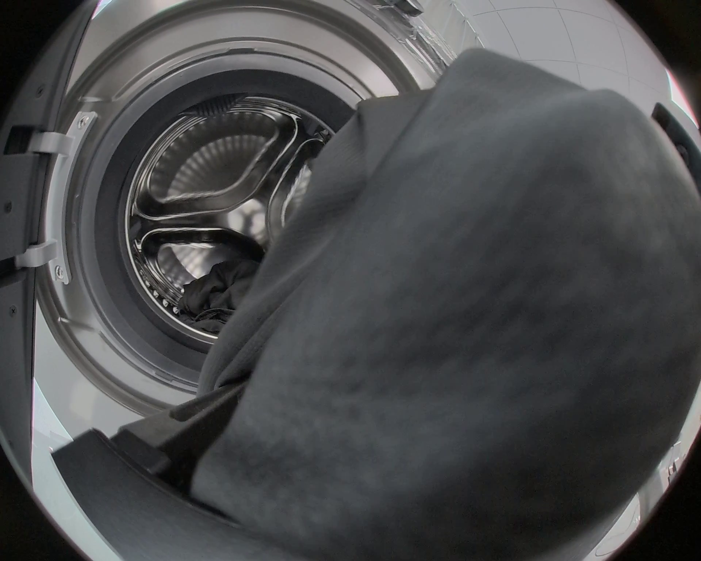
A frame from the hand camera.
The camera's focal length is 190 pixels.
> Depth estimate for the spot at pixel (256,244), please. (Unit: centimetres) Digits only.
38.3
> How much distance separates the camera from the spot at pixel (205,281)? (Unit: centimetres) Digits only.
26.9
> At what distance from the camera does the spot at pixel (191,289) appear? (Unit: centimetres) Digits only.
26.0
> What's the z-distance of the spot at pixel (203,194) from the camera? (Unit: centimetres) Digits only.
29.0
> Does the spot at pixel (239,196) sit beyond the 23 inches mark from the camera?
No
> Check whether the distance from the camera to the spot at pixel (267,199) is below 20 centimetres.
No
